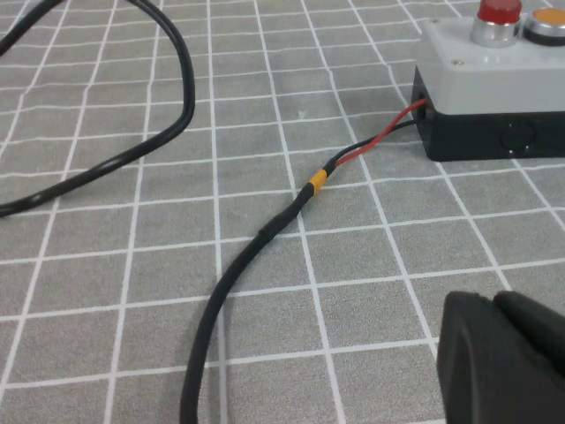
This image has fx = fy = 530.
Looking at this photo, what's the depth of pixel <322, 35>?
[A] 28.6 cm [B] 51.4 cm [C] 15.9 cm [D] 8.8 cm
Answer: B
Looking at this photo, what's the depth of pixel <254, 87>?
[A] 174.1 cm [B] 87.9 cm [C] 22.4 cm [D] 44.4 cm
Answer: D
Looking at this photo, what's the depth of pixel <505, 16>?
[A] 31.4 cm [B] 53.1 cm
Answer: A
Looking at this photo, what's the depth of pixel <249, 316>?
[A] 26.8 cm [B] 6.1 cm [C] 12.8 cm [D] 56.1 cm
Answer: A
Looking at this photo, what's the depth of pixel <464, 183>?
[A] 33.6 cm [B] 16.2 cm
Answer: A
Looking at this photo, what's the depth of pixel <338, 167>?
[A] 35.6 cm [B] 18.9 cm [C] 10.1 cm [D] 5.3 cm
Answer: A
